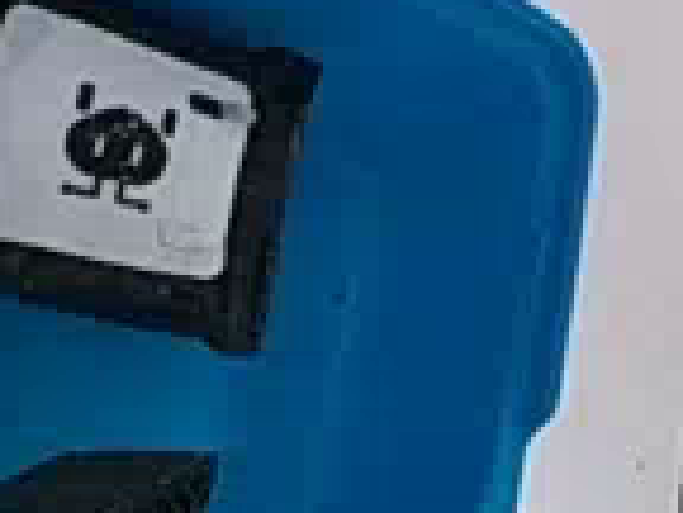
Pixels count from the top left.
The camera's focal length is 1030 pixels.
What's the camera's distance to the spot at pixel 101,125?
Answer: 276 mm
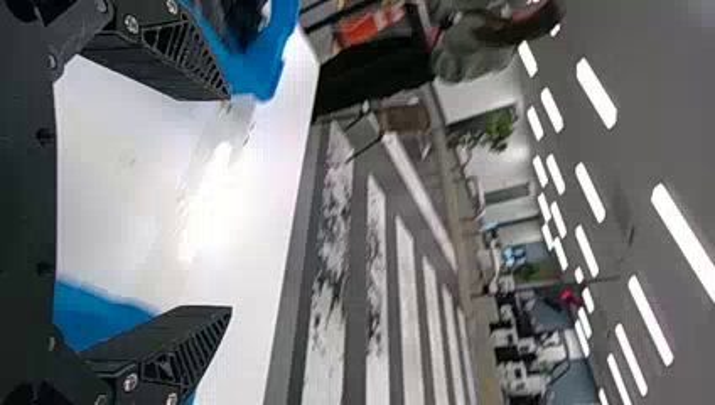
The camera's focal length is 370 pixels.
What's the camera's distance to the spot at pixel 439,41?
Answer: 1824 mm
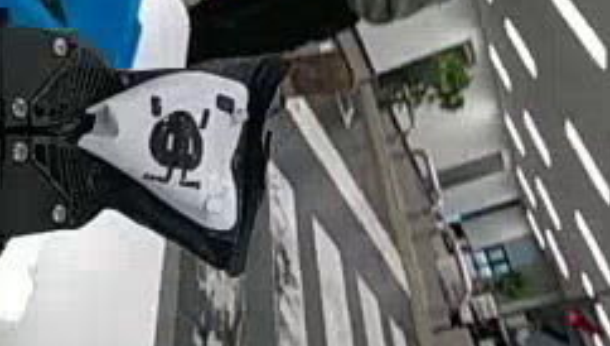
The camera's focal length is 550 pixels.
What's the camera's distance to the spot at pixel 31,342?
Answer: 402 mm
